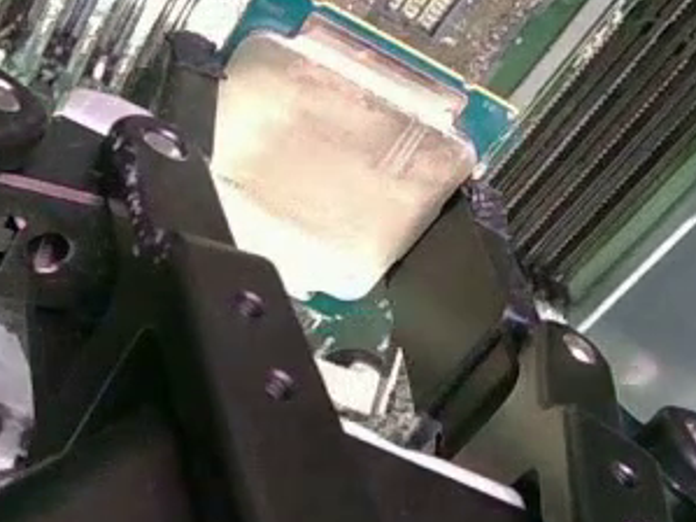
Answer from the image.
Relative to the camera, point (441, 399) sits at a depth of 13.2 centimeters.
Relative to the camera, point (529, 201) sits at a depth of 24.6 centimeters.
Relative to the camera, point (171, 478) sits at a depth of 7.3 centimeters.
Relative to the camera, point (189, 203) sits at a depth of 10.2 centimeters.
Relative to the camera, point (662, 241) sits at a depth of 25.3 centimeters.
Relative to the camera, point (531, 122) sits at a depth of 23.1 centimeters.
